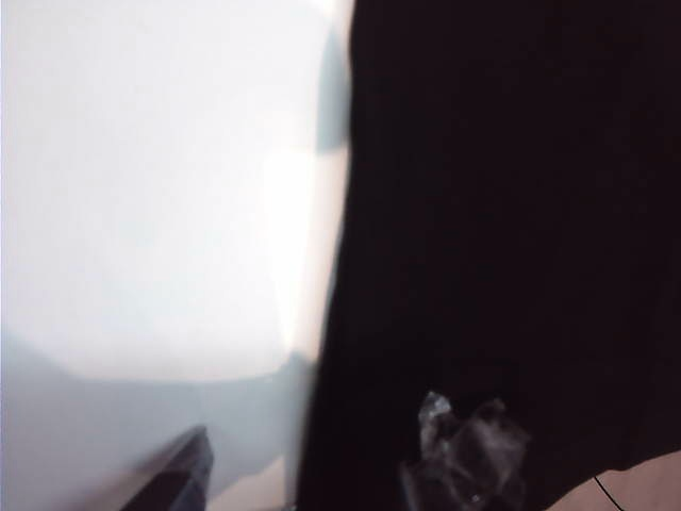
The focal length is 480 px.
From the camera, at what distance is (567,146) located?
0.138 metres

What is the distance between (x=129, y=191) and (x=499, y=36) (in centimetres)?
9.2

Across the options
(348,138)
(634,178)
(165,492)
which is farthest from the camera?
(634,178)

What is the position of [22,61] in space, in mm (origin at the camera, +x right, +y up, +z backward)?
(-52, 31, -76)

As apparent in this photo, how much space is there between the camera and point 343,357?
0.119m

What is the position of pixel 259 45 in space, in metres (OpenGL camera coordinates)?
(-0.017, 0.041, -0.093)

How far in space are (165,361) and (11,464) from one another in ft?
0.105

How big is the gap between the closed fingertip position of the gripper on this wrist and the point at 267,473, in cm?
2.8

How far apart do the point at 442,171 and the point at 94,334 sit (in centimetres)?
8.4

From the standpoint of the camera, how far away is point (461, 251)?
0.128 metres

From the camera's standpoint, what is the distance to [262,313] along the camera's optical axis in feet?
0.347

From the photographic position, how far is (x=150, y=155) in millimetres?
88

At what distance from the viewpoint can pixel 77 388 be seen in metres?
0.092

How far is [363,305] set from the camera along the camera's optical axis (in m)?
0.118

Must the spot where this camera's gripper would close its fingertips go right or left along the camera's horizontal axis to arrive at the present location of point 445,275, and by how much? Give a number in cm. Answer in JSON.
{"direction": "right", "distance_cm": 3.5}

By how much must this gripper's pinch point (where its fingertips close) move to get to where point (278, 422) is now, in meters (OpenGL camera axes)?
(-0.008, -0.001, -0.019)

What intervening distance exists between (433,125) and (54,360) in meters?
0.093

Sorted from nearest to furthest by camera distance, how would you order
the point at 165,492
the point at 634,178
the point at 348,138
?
1. the point at 165,492
2. the point at 348,138
3. the point at 634,178

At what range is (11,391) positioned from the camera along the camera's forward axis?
0.284ft

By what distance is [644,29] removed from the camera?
0.142 metres

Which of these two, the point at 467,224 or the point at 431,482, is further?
the point at 467,224

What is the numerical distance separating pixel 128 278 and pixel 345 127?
0.176 ft

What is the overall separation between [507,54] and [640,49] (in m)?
0.053

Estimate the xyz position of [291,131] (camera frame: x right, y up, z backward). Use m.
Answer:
(-0.012, 0.026, -0.099)

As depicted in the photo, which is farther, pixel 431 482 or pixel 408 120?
pixel 408 120

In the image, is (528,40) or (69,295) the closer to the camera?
(69,295)
